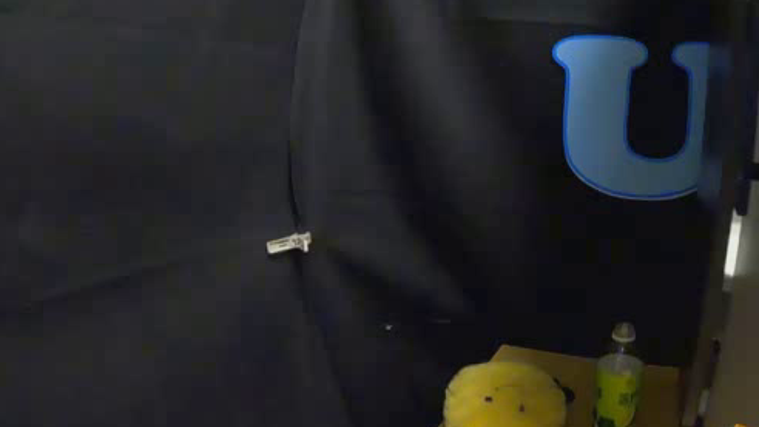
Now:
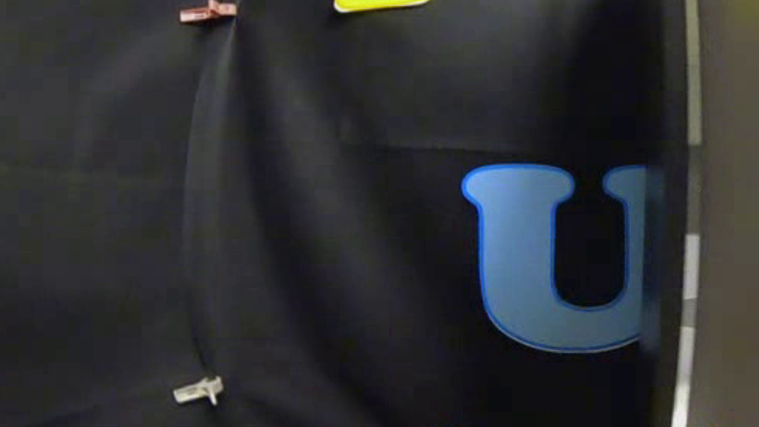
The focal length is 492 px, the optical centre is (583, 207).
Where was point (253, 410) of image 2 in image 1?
[336, 262]
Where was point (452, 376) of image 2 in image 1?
[530, 219]
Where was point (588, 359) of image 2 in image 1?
[652, 206]
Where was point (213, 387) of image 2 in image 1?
[304, 239]
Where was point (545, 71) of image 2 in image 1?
out of view
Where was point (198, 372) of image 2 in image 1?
[290, 225]
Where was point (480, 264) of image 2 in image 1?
[564, 117]
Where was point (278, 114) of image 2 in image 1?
out of view
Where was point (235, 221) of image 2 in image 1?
[341, 86]
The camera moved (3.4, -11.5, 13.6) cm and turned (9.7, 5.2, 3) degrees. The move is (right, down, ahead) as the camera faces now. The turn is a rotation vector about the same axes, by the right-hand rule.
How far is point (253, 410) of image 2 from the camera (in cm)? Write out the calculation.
Same point in image 1: (336, 262)
Lens distortion: too large to triangulate
Estimated depth: about 63.2 cm
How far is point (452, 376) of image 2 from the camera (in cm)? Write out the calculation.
Same point in image 1: (530, 219)
Lens distortion: too large to triangulate
Estimated depth: about 68.9 cm
